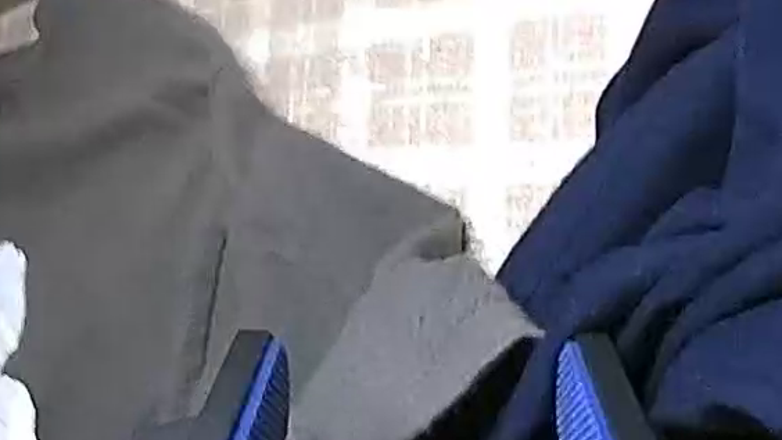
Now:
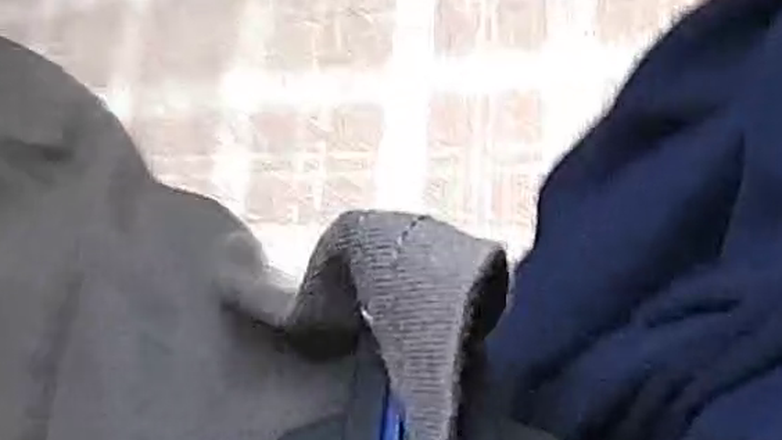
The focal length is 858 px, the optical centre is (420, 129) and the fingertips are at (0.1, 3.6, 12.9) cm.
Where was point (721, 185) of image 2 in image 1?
[717, 115]
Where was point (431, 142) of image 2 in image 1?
[513, 65]
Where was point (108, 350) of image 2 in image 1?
[241, 270]
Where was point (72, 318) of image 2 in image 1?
[226, 238]
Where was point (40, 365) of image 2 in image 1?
[208, 279]
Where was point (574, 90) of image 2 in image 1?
[629, 11]
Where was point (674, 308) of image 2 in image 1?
[678, 213]
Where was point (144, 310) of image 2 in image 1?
[269, 232]
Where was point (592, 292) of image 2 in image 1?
[609, 210]
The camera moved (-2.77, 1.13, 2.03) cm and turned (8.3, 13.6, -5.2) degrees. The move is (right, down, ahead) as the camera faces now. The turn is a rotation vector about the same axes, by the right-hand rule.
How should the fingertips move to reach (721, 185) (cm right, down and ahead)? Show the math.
In image 1: (717, 115)
Lens distortion: small
With the camera's turn undone = (717, 115) rotated by (-8.3, -13.6, 5.2) degrees = (499, 255)
Shift in x = 499 - 721 = -222 px
Pixels from centre = 499 - 420 = 79 px
Depth = (focal length * move right - pixels from centre * move ahead) / shift = (858 * (-2.77) - 79 * 2.03) / (-222) = (-2376.66 - 160.37) / (-222) = -2537.03 / (-222) = 11.4 cm
Right of the camera: about 4.2 cm
Down from the camera: about 0.8 cm
From the fingertips = (right, down, depth) - fingertips = (4.2, 0.8, 11.4) - (0.1, 3.6, 12.9) = (4.1, -2.8, -1.5) cm
Between the fingers? no
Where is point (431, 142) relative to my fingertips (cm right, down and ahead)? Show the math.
In image 1: (513, 65)
Lens distortion: small
With the camera's turn undone = (513, 65) rotated by (-8.3, -13.6, 5.2) degrees = (308, 189)
Shift in x = 308 - 431 = -123 px
Pixels from centre = 308 - 420 = -112 px
Depth = (focal length * move right - pixels from centre * move ahead) / shift = (858 * (-2.77) - (-112) * 2.03) / (-123) = (-2376.66 - (-227.36)) / (-123) = -2149.3 / (-123) = 17.5 cm
Right of the camera = (x - centre x) * depth / focal length = (431 - 420) * 17.5 / 858 = 0.2 cm
Down from the camera = (y - centre y) * depth / focal length = (142 - 129) * 17.5 / 858 = 0.3 cm
From the fingertips = (right, down, depth) - fingertips = (0.2, 0.3, 17.5) - (0.1, 3.6, 12.9) = (0.1, -3.3, 4.6) cm
Between the fingers? no
